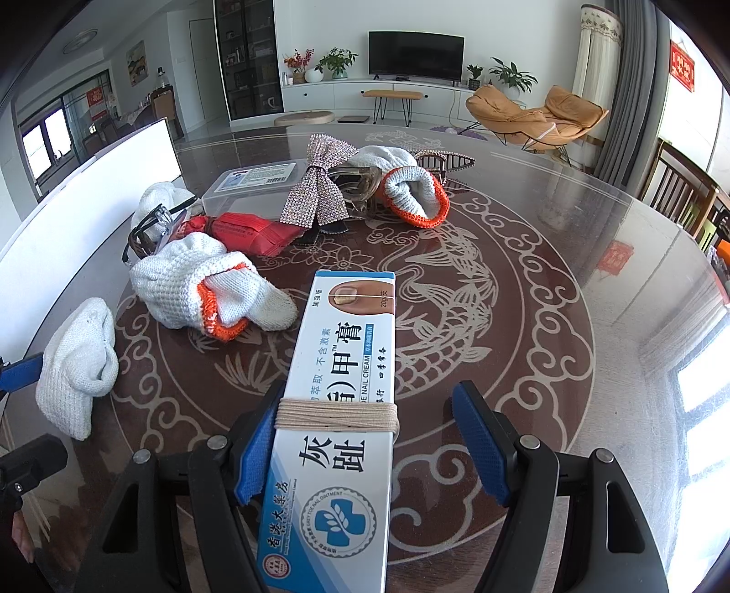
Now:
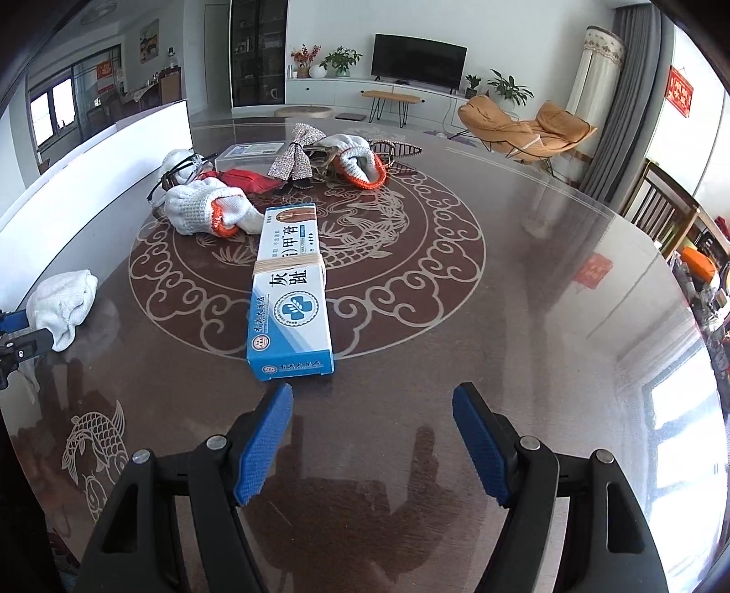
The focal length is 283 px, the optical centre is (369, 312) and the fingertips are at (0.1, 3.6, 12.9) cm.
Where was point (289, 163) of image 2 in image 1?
[310, 199]
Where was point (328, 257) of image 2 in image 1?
[403, 370]
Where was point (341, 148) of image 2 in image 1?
[382, 169]
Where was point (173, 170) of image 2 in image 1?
[139, 229]
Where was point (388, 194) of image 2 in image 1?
[456, 234]
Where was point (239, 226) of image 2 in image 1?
[248, 318]
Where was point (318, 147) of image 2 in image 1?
[349, 169]
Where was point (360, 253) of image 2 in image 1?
[448, 357]
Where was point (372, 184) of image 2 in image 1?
[433, 221]
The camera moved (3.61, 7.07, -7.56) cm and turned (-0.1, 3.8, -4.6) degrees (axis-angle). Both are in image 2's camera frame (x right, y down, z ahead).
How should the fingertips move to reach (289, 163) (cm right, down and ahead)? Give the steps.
Match in image 1: (310, 199)
Lens distortion: too large to triangulate
Depth ≈ 23.8 cm
Right of the camera ≈ -7.8 cm
Down from the camera ≈ -14.5 cm
Offset = (right, down, depth) − fingertips = (-7.8, -14.5, 23.8) − (0.1, 3.6, 12.9) = (-7.9, -18.1, 10.9) cm
If I closed now, would that point be between the fingertips? no
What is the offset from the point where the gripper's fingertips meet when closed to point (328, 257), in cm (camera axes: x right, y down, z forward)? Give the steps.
Match in image 1: (403, 370)
Lens distortion: small
With the camera's turn undone = (403, 370) rotated by (0.1, -3.8, 4.6) degrees = (379, 371)
Disparity in y = 371 − 257 = 114 px
Pixels from centre = 371 − 312 = 59 px
Depth = (focal length × move down − pixels from centre × move ahead) / disparity = (283 × 7.07 − 59 × (-7.56)) / 114 = (2000.81 − (-446.04)) / 114 = 2446.85 / 114 = 21.5 cm
Right of the camera = (x − centre x) × depth / focal length = (328 − 369) × 21.5 / 283 = -3.1 cm
Down from the camera = (y − centre y) × depth / focal length = (257 − 312) × 21.5 / 283 = -4.2 cm
Offset = (right, down, depth) − fingertips = (-3.1, -4.2, 21.5) − (0.1, 3.6, 12.9) = (-3.2, -7.8, 8.6) cm
If I closed now, would that point be between the fingertips? no
